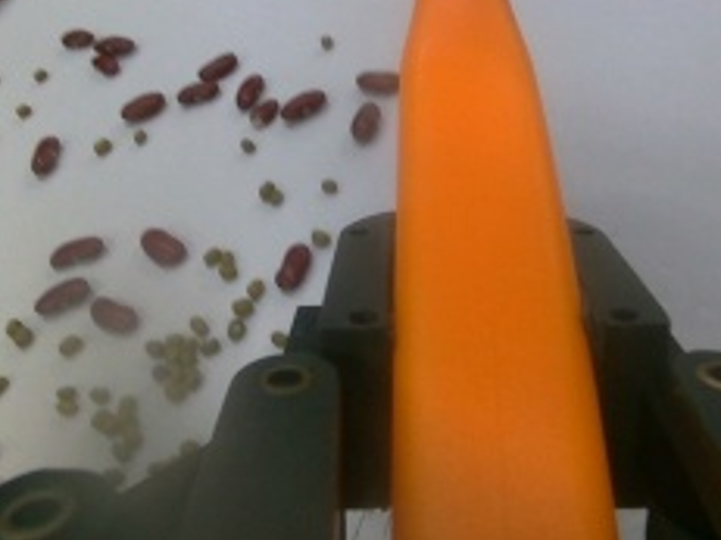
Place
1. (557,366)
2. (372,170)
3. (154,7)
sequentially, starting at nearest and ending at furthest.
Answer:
(557,366) < (372,170) < (154,7)

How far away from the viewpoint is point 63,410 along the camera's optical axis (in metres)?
0.185

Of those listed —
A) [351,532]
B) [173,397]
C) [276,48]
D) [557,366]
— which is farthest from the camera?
[276,48]

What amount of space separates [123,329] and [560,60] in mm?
155

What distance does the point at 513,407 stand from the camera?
6.7 cm

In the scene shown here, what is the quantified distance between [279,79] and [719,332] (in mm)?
162

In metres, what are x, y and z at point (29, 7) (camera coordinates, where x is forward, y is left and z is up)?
(0.302, 0.145, 0.116)

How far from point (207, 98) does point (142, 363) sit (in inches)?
3.94

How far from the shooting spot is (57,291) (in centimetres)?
20.4

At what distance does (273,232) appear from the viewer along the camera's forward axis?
0.659ft

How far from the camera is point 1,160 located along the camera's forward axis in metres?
0.248

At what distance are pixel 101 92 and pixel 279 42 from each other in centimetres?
6.9

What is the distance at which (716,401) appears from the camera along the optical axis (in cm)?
6.4

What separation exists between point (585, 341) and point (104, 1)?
284 millimetres

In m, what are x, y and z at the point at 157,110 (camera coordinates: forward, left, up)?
(0.243, 0.072, 0.057)

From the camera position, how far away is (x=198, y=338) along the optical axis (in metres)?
0.187

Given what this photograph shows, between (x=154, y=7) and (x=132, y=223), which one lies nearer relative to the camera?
(x=132, y=223)

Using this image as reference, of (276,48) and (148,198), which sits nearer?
(148,198)

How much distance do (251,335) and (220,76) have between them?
10.8 cm

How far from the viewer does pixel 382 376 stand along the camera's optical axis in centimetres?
7.7

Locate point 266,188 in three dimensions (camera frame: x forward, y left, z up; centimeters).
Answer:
(20.7, 2.8, 2.5)

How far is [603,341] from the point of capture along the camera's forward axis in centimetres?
7.2

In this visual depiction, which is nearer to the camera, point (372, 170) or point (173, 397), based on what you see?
point (173, 397)
